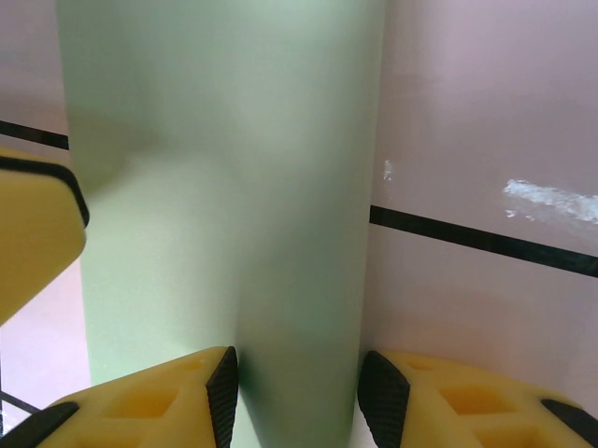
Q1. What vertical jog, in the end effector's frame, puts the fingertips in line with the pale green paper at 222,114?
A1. 5.7cm up

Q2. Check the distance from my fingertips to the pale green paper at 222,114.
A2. approximately 6.5cm

